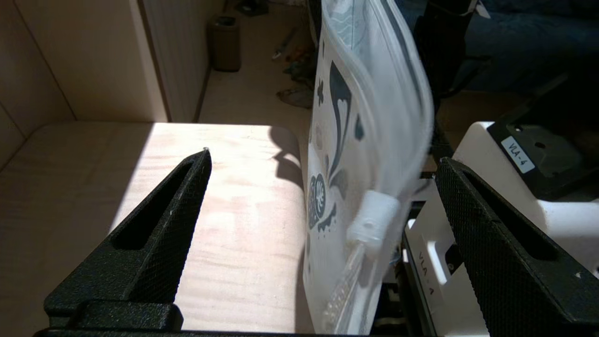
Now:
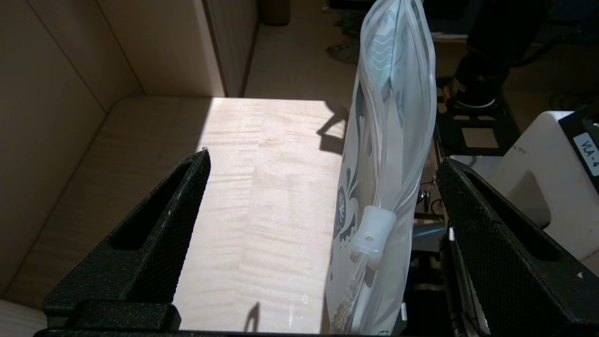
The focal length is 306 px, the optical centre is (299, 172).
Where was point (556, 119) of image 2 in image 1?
[484, 127]
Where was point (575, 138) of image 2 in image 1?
[503, 142]
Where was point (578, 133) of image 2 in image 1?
[504, 137]
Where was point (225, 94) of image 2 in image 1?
[168, 120]
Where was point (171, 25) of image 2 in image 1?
[107, 44]
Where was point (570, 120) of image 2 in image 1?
[496, 127]
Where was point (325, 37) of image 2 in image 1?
[275, 83]
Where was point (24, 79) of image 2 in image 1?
out of view
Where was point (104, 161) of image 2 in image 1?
[16, 189]
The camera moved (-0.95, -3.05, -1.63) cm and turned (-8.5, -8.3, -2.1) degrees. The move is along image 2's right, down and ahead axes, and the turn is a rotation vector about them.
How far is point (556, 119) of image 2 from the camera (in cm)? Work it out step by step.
Same point in image 1: (484, 127)
Lens distortion: small
Without the rotation = (484, 127) rotated by (8.5, 8.3, 2.1) degrees = (562, 80)
Disparity in y = 80 - 119 = -39 px
Pixels from centre = 80 - 172 = -92 px
Depth = (focal length · move down - pixels from centre · move ahead) / disparity = (306 · (-3.05) - (-92) · (-1.63)) / (-39) = (-933.3 - 149.96) / (-39) = -1083.26 / (-39) = 27.8 cm
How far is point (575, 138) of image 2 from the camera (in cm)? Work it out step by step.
Same point in image 1: (503, 142)
Lens distortion: small
Without the rotation = (503, 142) rotated by (8.5, 8.3, 2.1) degrees = (583, 98)
Disparity in y = 98 - 138 = -40 px
Pixels from centre = 98 - 172 = -74 px
Depth = (focal length · move down - pixels from centre · move ahead) / disparity = (306 · (-3.05) - (-74) · (-1.63)) / (-40) = (-933.3 - 120.62) / (-40) = -1053.92 / (-40) = 26.3 cm
